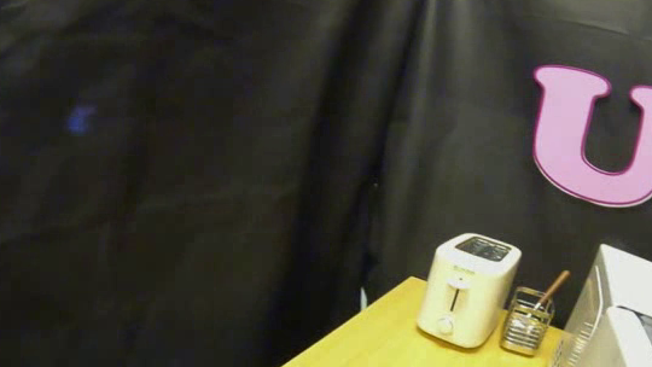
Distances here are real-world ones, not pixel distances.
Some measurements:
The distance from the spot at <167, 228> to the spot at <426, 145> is 23 inches.
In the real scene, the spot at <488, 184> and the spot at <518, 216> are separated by 4 inches, point to point.
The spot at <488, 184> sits 30 inches from the camera.
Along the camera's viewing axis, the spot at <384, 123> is 33 inches out.
